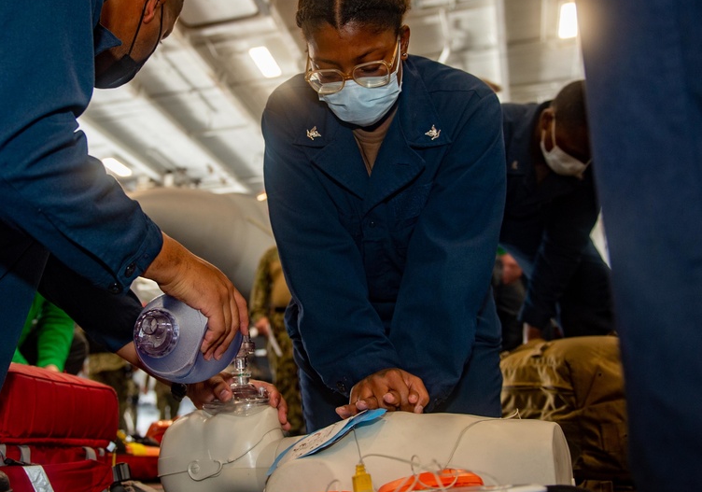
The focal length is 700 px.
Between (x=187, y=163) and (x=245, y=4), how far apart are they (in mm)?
3859

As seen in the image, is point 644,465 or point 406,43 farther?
point 406,43

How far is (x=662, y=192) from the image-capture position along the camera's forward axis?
0.54 meters

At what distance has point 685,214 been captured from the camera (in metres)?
0.53

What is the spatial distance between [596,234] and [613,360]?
9.39 m

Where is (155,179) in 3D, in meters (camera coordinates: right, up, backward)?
(-2.60, 0.88, -9.22)

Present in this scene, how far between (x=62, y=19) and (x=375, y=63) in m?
0.74

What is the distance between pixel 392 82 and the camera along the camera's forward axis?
1.58 metres

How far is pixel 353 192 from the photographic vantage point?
1.67 m

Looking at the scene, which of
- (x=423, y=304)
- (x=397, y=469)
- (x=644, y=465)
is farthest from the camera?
(x=423, y=304)

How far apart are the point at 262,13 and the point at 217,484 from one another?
15.4 ft

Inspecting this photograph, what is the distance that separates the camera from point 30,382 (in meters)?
1.86

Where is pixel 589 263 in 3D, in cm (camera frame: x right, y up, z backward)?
(99, -7, -292)

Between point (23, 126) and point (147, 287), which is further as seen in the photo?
point (147, 287)

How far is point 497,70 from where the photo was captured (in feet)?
22.8

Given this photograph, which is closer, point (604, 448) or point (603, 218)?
point (603, 218)

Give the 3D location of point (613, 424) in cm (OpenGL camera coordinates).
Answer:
(77, -52, -207)

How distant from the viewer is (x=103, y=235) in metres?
1.00

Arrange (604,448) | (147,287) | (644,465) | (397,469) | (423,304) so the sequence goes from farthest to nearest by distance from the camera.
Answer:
(147,287) → (604,448) → (423,304) → (397,469) → (644,465)

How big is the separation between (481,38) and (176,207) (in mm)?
3520

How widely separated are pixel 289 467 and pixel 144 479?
1495mm

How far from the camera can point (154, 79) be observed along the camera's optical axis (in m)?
6.71

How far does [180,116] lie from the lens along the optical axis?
24.7 ft
